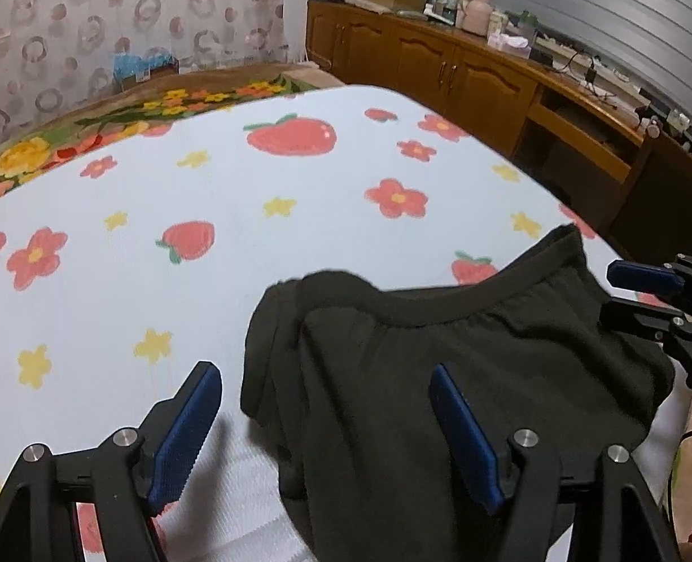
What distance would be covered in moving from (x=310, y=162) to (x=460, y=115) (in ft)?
3.897

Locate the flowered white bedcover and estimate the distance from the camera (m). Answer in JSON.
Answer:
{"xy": [137, 297], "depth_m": 0.152}

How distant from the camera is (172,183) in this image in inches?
8.35

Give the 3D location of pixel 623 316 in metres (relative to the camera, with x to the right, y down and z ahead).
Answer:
(0.157, 0.019, 0.150)

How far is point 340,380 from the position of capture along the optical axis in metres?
0.124

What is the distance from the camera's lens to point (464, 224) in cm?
22.3

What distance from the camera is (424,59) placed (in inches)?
46.57

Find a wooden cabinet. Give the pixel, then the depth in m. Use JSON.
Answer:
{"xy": [447, 60], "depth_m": 1.107}

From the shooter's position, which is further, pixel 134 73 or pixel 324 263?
pixel 134 73

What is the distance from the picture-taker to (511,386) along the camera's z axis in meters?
0.142

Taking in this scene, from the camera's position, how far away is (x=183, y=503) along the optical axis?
0.099m

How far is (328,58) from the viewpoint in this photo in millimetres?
1594

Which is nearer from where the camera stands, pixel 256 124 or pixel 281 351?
pixel 281 351

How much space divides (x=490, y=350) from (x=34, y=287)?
0.250 metres

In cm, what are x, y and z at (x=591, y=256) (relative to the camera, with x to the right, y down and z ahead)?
(19.1, -1.9, 22.2)

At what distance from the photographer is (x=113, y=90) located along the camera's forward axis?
1.239 metres

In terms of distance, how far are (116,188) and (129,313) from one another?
0.379 feet

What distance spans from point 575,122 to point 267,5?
60.83 inches
